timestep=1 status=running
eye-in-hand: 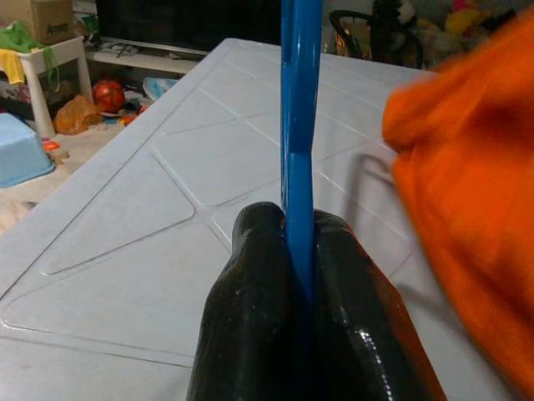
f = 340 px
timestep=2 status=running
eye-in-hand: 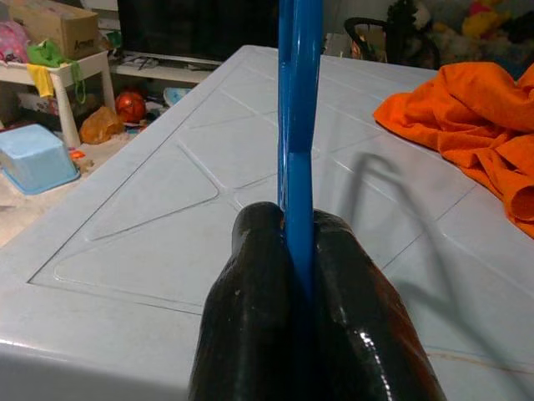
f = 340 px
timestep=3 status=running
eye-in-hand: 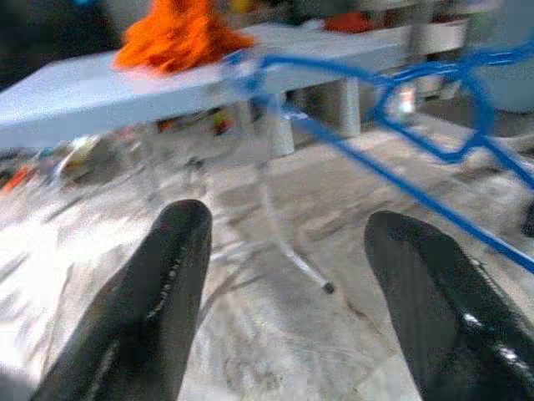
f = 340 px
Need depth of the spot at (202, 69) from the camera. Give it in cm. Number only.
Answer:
64
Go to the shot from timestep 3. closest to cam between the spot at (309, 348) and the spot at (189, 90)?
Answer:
spot at (189, 90)
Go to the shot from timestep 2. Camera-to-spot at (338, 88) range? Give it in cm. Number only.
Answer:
54
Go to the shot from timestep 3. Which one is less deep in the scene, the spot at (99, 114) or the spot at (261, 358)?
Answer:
spot at (99, 114)
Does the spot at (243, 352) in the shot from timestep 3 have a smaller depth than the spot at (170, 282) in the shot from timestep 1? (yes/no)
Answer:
No
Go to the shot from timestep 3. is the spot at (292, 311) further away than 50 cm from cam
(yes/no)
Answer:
Yes
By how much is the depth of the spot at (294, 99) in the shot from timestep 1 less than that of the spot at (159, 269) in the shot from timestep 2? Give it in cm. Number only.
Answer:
10
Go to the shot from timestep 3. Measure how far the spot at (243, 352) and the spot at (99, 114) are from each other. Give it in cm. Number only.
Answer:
72
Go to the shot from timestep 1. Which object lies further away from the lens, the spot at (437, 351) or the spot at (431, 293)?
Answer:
spot at (431, 293)
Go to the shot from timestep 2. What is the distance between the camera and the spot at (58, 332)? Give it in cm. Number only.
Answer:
15
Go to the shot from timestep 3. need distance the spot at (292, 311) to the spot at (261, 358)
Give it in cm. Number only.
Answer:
17
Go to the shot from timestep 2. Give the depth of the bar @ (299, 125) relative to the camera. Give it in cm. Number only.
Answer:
8
